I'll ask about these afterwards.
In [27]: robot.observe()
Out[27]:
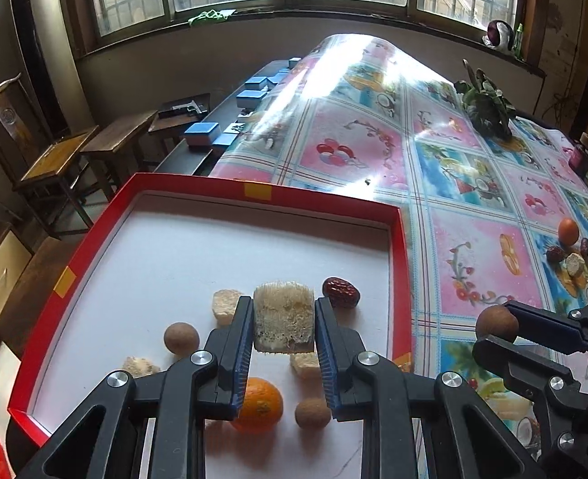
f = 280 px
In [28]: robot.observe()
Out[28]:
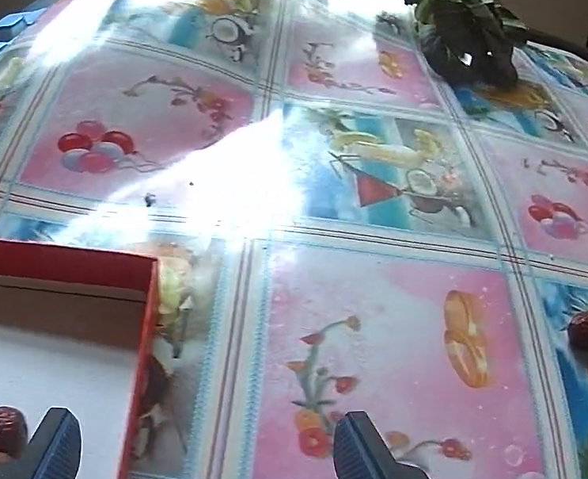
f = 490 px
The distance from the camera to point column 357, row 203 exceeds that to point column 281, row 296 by 53 mm.
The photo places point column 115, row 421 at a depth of 165 mm.
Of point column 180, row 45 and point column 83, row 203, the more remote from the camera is point column 180, row 45.
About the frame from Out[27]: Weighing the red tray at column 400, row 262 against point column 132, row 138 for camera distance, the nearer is the red tray at column 400, row 262.
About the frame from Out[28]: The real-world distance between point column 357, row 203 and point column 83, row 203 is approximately 154 mm.
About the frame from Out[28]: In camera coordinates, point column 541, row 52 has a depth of 567 mm.
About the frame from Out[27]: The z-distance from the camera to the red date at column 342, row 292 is 187 mm.
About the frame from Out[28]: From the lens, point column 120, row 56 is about 315 mm away.
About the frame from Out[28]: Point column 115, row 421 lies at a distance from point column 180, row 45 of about 276 mm.
